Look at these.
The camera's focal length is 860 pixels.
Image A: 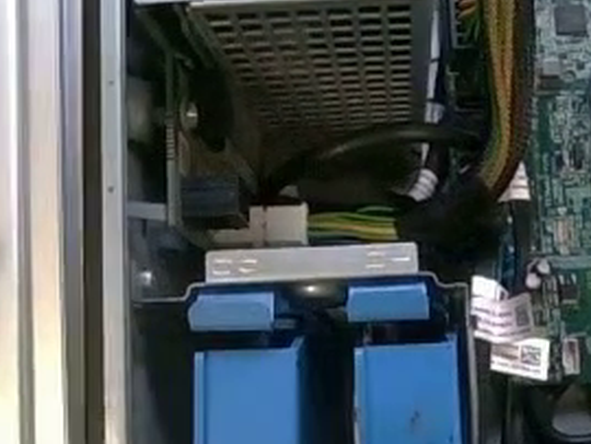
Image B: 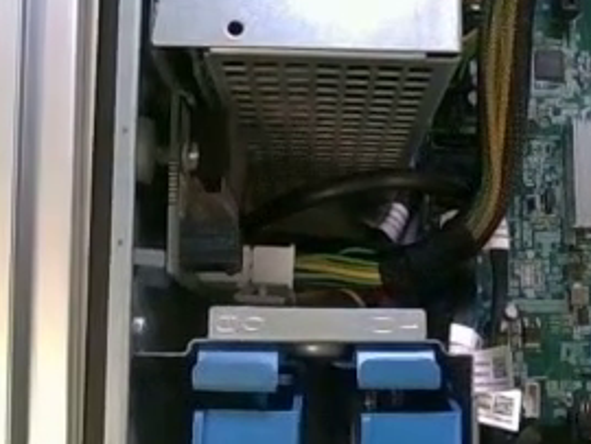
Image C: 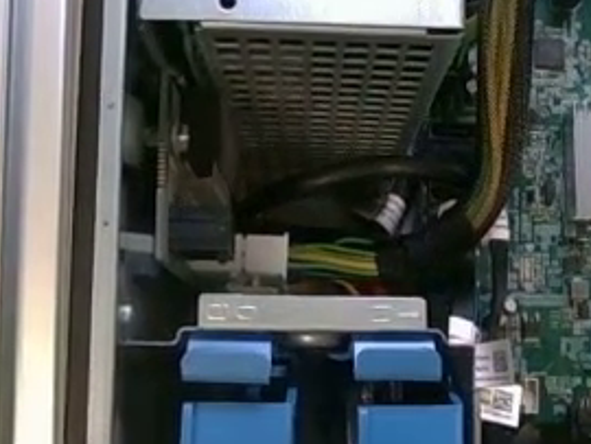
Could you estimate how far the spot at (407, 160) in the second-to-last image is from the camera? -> Relative to the camera, the spot at (407, 160) in the second-to-last image sits at a depth of 26.1 cm.
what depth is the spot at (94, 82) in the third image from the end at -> The spot at (94, 82) in the third image from the end has a depth from the camera of 17.7 cm.
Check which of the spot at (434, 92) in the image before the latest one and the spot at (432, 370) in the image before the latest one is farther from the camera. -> Between the spot at (434, 92) in the image before the latest one and the spot at (432, 370) in the image before the latest one, the more distant from the lens is the spot at (434, 92) in the image before the latest one.
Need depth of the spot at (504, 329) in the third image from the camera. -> From where the picture was taken, the spot at (504, 329) in the third image is about 29.9 cm away.
